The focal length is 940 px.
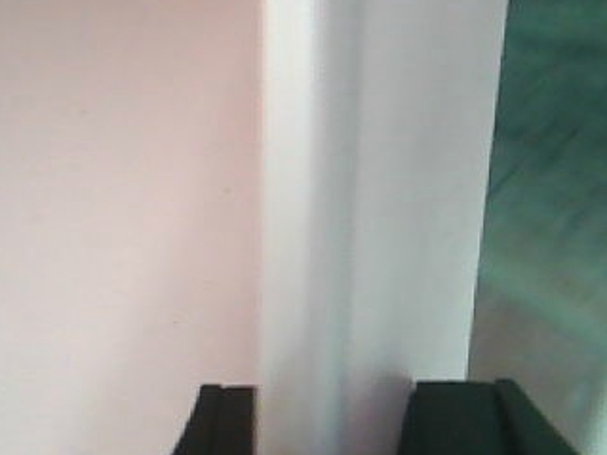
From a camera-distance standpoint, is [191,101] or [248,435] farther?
[191,101]

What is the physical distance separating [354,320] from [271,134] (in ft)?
0.074

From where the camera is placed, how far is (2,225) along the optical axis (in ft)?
0.672

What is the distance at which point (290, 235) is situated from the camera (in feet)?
0.286

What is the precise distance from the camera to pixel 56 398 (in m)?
0.205

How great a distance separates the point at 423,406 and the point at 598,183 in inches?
6.97

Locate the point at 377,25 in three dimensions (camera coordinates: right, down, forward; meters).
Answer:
(0.008, -0.023, 0.104)

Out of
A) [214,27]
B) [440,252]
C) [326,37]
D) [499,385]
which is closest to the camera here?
[326,37]

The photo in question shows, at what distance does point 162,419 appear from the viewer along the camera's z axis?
20.0 centimetres

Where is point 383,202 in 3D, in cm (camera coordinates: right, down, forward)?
(1.0, -0.3, 11.2)

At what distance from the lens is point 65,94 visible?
19.7 centimetres

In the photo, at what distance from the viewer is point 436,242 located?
15.7 cm

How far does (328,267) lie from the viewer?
0.091 m

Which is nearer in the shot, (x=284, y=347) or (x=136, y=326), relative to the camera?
(x=284, y=347)

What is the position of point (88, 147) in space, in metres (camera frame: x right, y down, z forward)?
(-0.044, -0.017, 0.197)

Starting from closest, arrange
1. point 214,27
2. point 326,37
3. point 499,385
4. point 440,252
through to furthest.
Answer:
point 326,37
point 499,385
point 440,252
point 214,27

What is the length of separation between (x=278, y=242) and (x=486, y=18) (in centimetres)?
12.1

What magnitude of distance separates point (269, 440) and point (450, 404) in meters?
0.028

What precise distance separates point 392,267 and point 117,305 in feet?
0.315

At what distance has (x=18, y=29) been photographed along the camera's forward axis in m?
0.198

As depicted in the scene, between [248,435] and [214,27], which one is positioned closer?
[248,435]

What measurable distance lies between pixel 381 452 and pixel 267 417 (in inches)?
0.76

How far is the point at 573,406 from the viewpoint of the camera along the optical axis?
10.50 inches
